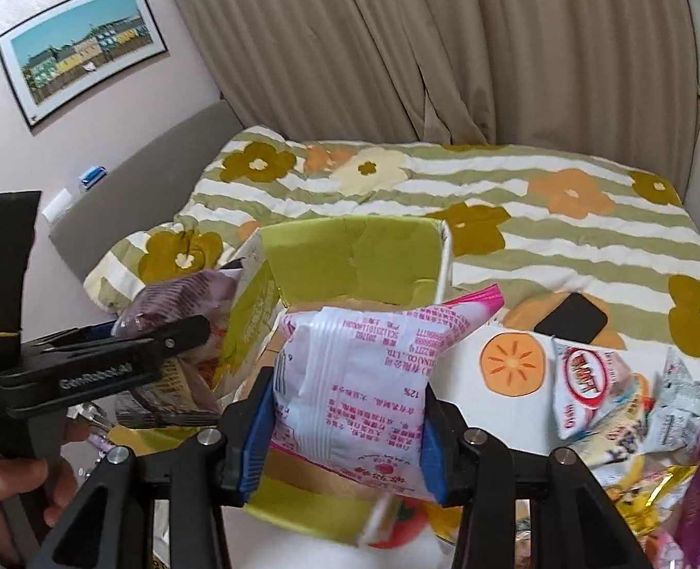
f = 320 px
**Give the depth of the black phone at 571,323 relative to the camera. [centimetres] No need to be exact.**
About 53 centimetres.

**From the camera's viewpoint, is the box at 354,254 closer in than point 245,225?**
Yes.

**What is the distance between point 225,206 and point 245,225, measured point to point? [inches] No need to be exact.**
About 6 inches.

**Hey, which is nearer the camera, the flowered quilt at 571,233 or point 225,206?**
The flowered quilt at 571,233.

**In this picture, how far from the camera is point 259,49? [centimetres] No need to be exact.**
About 117 centimetres.

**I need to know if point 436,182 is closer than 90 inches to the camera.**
Yes.

